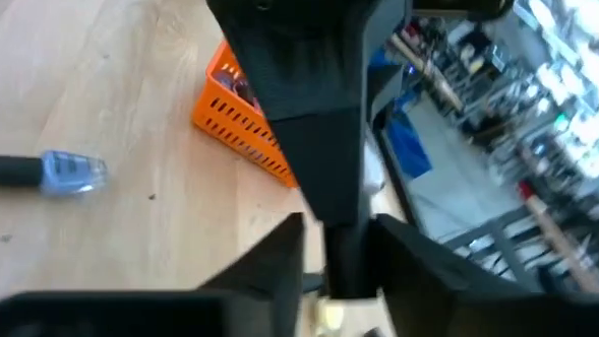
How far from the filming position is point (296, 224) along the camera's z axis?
94mm

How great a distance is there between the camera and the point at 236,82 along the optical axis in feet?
1.11

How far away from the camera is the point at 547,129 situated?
13.954 ft

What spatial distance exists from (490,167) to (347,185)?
532.6cm

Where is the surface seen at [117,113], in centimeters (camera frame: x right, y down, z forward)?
(-13.3, -4.1, 24.3)

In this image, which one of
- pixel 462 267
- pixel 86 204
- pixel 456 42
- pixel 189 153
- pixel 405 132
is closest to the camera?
pixel 462 267

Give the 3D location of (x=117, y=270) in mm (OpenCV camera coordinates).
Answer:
(-102, 57, 185)

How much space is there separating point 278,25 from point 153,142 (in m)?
0.20

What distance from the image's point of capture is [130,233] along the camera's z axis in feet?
0.66

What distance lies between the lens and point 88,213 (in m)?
0.19

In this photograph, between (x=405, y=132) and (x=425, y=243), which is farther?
(x=405, y=132)

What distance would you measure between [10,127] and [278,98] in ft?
0.61

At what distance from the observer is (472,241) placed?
100.65 inches

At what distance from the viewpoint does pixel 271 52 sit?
86 mm

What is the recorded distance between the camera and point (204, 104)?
0.896 ft

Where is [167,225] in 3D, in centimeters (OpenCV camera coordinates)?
(-8.8, 3.8, 22.2)

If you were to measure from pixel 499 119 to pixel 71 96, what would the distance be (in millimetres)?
5381

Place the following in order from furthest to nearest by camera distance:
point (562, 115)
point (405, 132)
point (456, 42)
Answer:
1. point (456, 42)
2. point (562, 115)
3. point (405, 132)

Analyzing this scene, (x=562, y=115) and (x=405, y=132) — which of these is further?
(x=562, y=115)

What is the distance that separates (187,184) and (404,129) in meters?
3.19

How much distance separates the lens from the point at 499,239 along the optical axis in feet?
7.77

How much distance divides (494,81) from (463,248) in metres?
3.14

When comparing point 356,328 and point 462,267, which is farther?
point 356,328
